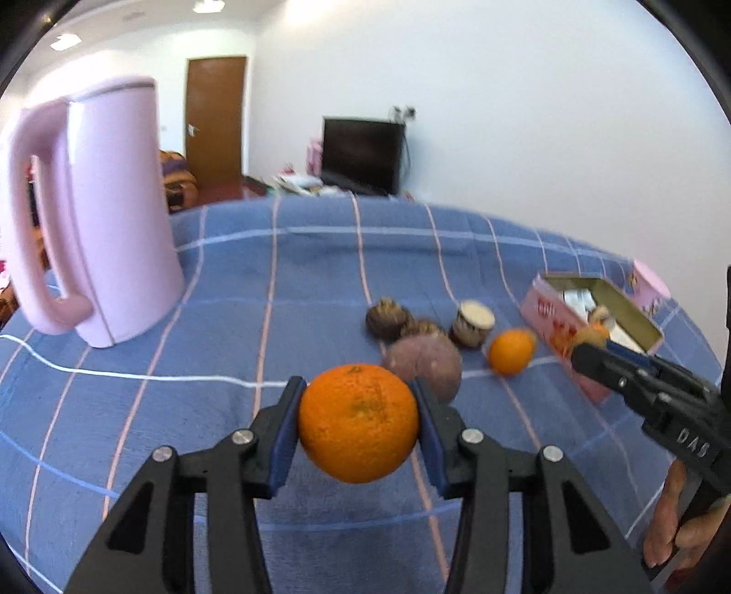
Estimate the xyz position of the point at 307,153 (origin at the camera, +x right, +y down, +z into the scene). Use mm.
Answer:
(-461, -1461, 2243)

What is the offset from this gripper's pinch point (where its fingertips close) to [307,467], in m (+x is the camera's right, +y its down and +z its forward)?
(-0.026, 0.048, 0.001)

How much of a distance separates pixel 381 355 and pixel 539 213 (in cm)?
122.1

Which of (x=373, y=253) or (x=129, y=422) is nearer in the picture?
(x=129, y=422)

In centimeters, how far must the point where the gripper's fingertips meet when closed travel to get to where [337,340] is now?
8.5

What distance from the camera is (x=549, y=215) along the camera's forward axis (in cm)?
96.2

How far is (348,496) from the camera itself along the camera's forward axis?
0.121 metres

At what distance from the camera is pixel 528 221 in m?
1.056

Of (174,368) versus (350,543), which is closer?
(350,543)

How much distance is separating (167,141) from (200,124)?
51.6 cm

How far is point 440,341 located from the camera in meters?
0.159

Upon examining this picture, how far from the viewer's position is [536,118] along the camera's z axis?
81.7cm

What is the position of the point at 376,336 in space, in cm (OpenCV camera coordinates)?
(1.5, 1.9, 22.2)

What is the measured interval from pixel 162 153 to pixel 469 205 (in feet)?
11.542

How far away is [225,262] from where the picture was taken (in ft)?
0.896

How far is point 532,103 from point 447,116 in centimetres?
48.9

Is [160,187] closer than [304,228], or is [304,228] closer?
[160,187]

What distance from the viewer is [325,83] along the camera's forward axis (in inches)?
68.48

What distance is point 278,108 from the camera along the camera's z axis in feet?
7.898

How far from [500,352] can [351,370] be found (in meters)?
0.144

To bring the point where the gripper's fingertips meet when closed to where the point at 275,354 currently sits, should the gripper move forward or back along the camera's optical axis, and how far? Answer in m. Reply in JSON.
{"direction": "forward", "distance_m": 0.062}

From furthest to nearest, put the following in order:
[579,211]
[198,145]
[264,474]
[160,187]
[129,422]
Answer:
[198,145] > [579,211] > [160,187] > [129,422] > [264,474]

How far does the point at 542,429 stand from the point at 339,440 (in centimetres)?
16.4

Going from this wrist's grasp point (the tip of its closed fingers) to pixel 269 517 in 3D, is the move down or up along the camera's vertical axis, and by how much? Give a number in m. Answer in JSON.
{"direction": "down", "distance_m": 0.065}

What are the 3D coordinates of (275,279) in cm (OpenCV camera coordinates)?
(-8.0, -3.2, 26.4)

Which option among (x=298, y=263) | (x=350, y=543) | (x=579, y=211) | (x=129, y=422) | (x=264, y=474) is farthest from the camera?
(x=579, y=211)

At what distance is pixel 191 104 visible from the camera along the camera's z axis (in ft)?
8.126
